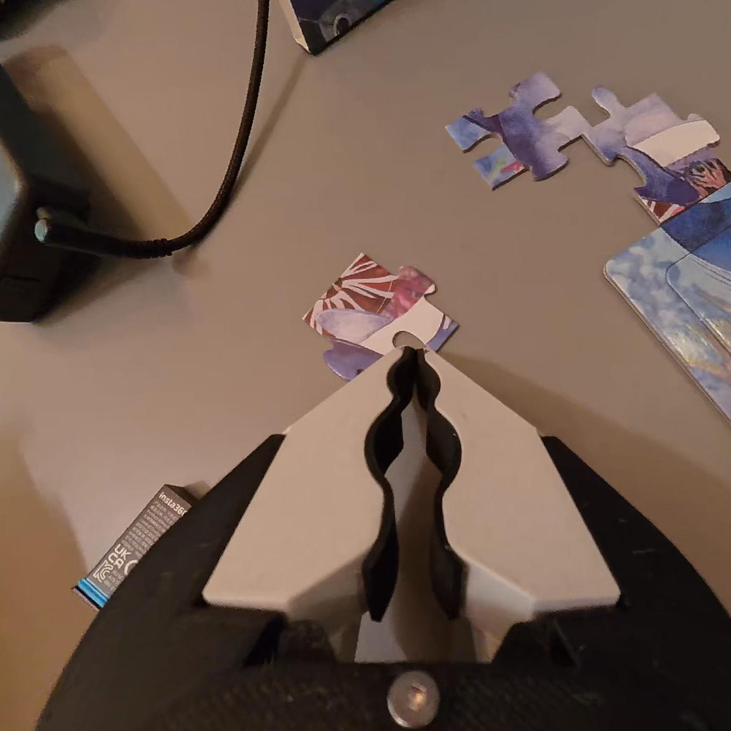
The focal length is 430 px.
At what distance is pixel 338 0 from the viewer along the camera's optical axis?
0.192 m

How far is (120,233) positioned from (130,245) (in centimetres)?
3.2

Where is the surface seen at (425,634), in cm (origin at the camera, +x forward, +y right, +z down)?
(12.6, 1.9, 8.4)

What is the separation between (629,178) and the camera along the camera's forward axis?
0.159m

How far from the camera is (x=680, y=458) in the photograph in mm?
125

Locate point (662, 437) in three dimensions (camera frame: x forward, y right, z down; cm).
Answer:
(12.8, 9.8, 2.4)

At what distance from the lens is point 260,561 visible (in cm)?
7.0

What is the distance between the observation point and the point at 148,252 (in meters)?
0.174

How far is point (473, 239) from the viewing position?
6.43 inches

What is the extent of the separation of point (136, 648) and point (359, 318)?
12.0cm

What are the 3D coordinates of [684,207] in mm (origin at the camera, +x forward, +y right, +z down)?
(150, 117, -57)

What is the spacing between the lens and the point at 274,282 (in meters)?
0.174

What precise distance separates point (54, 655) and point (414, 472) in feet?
0.428

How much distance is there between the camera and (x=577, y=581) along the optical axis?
0.061 meters

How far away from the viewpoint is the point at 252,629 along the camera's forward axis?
60mm
